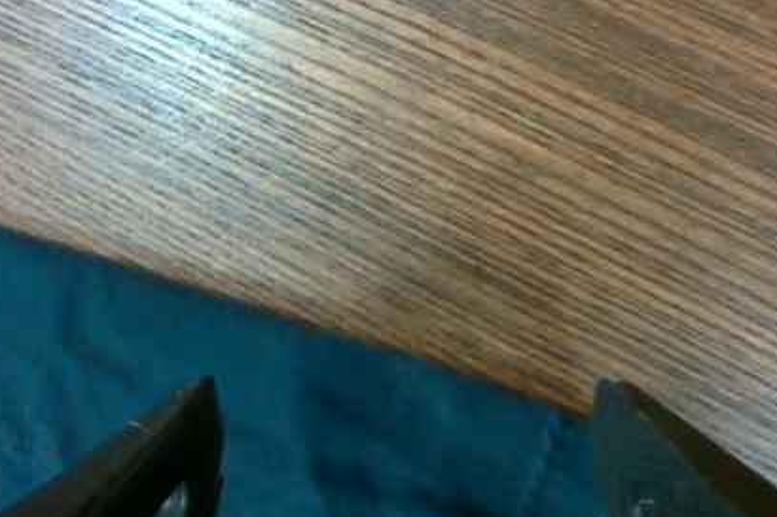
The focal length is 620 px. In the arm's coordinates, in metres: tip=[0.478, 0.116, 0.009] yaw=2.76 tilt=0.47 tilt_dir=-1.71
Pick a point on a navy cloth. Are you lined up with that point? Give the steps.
Navy cloth: at (6, 343)
Spot straight below the gripper: (431, 376)
Error right in the image ≈ -0.089 m
Error up in the image ≈ 0.002 m
Image right, in the arm's axes = (cos(yaw), sin(yaw)) = (cos(2.76), sin(2.76)) = (-0.928, 0.372)
Image up, in the arm's axes = (-sin(yaw), cos(yaw)) = (-0.372, -0.928)
Move = error right * image right + error up * image up = -0.089 * (-0.928, 0.372) + 0.002 * (-0.372, -0.928) = (0.082, -0.035) m
Goal = tip + move = (0.478, 0.116) + (0.082, -0.035) = (0.560, 0.081) m
Length of the move = sqrt(0.082^2 + (-0.035)^2) = 0.089 m
Lined up (within 0.02 m)? 0.089 >= 0.02, so no
